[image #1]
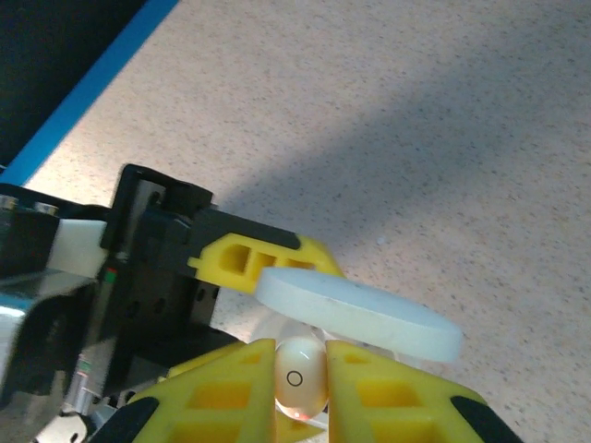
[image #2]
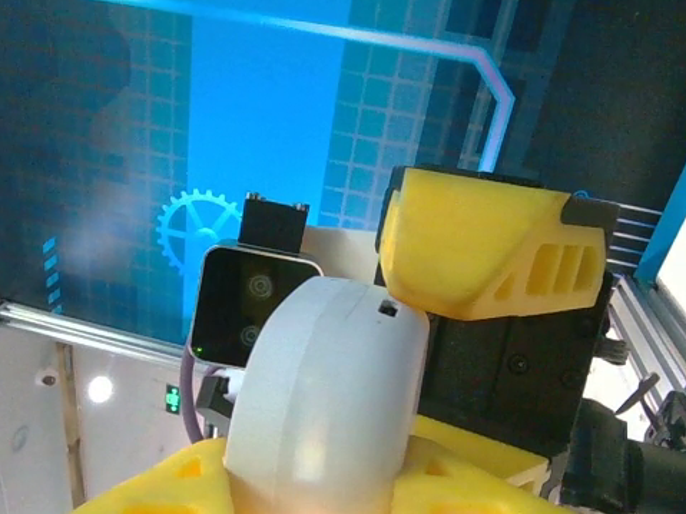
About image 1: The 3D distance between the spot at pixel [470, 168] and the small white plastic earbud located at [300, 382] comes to 0.322 metres.
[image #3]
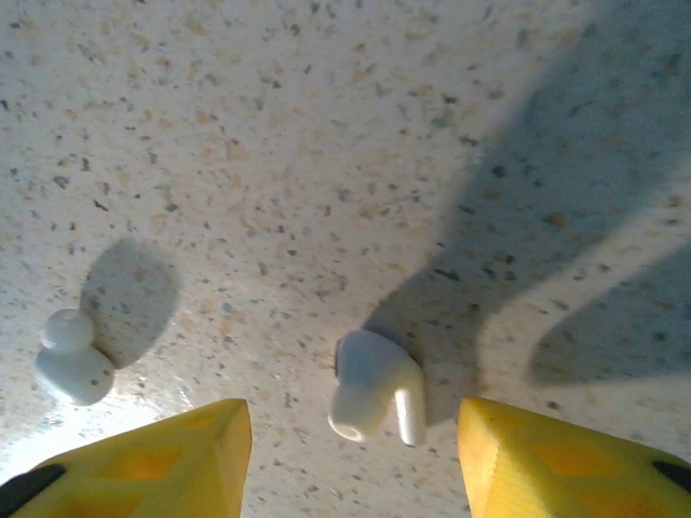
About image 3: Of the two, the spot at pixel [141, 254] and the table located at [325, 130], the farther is the spot at pixel [141, 254].
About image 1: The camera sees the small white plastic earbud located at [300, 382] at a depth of 0.086 metres.
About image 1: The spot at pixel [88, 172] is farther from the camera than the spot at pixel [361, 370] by 0.419 metres.
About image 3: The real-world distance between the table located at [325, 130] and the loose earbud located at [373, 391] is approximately 0.055 metres.
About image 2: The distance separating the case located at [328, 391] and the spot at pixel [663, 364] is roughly 0.619 metres.
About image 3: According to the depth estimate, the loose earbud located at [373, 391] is 0.090 metres from the camera.
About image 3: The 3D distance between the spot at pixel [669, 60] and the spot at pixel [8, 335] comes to 0.180 metres.
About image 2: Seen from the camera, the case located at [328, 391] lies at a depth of 0.078 metres.
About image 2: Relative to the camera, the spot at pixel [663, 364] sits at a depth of 0.592 metres.
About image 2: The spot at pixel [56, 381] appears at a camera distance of 3.298 metres.
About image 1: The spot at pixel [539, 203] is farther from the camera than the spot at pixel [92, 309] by 0.188 metres.
